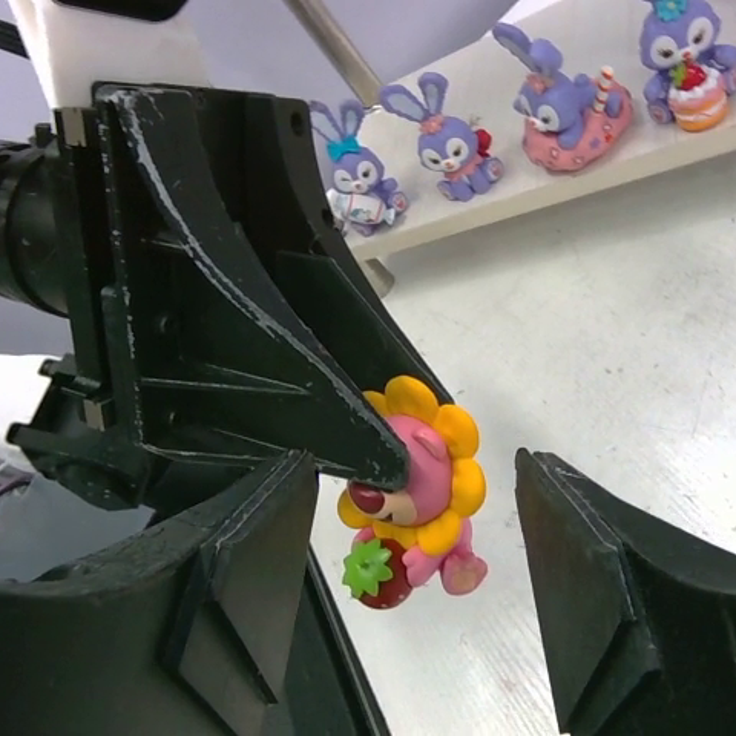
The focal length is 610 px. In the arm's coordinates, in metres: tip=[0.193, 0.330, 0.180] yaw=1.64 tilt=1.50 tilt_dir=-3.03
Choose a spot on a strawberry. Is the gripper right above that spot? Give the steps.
Strawberry: at (373, 575)
Going straight down, the gripper lands at: (479, 495)
Error right in the image: about -0.036 m
Error up in the image: about -0.018 m
Image right, in the arm's axes = (cos(yaw), sin(yaw)) = (cos(1.64), sin(1.64)) = (-0.069, 0.998)
Image up, in the arm's axes = (-sin(yaw), cos(yaw)) = (-0.998, -0.069)
Move = error right * image right + error up * image up = -0.036 * (-0.069, 0.998) + (-0.018) * (-0.998, -0.069) = (0.020, -0.035) m
Goal = tip + move = (0.193, 0.330) + (0.020, -0.035) = (0.213, 0.295) m
Length of the move = sqrt(0.020^2 + (-0.035)^2) = 0.040 m
Lined up (within 0.02 m)? 0.040 >= 0.02, so no
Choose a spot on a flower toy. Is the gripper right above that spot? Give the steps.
Flower toy: at (414, 529)
Going straight down, the gripper lands at: (479, 495)
Error right in the image: about -0.023 m
Error up in the image: about -0.006 m
Image right, in the arm's axes = (cos(yaw), sin(yaw)) = (cos(1.64), sin(1.64)) = (-0.069, 0.998)
Image up, in the arm's axes = (-sin(yaw), cos(yaw)) = (-0.998, -0.069)
Move = error right * image right + error up * image up = -0.023 * (-0.069, 0.998) + (-0.006) * (-0.998, -0.069) = (0.008, -0.023) m
Goal = tip + move = (0.193, 0.330) + (0.008, -0.023) = (0.201, 0.307) m
Length of the move = sqrt(0.008^2 + (-0.023)^2) = 0.024 m
Lined up (within 0.02 m)? 0.024 >= 0.02, so no
